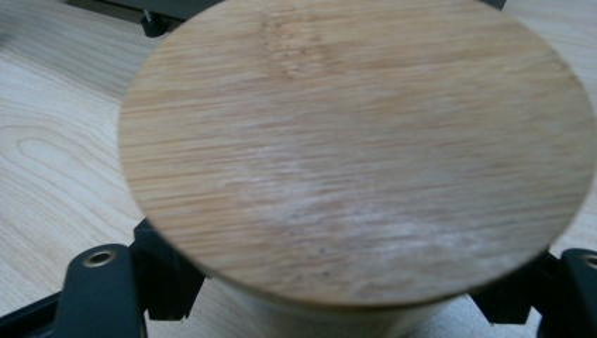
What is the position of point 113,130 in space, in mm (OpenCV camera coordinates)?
(-104, -22, 171)

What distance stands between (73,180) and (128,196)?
0.110ft

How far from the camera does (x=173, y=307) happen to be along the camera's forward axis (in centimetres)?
7.6

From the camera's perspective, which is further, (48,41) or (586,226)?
(48,41)

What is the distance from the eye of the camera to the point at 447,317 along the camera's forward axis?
4.21 inches

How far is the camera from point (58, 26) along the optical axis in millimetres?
249

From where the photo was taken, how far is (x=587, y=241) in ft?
0.39

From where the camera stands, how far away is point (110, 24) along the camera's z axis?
24.4cm

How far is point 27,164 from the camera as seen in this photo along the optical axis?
16.1 centimetres

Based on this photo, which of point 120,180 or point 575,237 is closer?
point 575,237

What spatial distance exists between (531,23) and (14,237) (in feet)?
1.04

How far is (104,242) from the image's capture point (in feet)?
0.43

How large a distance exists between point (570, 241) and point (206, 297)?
144 millimetres

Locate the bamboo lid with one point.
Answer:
[359,148]

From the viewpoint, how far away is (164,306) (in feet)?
0.25

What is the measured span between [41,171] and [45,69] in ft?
0.33

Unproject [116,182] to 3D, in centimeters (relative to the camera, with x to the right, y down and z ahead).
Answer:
(-8.9, 0.6, 14.9)

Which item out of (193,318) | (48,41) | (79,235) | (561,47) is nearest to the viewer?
(193,318)
